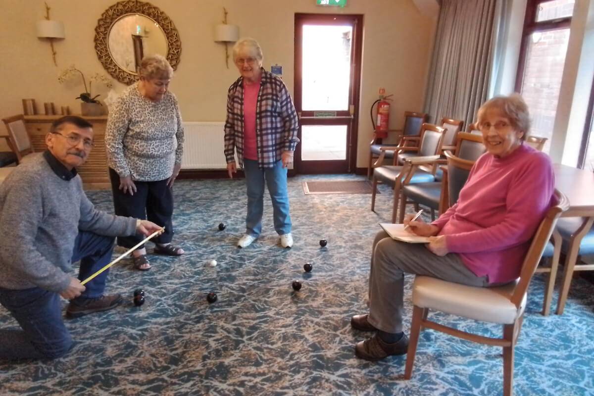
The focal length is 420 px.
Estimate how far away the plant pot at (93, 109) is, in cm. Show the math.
Edges: (80, 109), (105, 111)
Actual span ≈ 27.1 cm
Span in the image = √((105 - 80)² + (111 - 109)²) = 25 px
Distance from the camera = focal length · actual span / span in the image = 420 · 27.1 / 25 = 455.3 cm
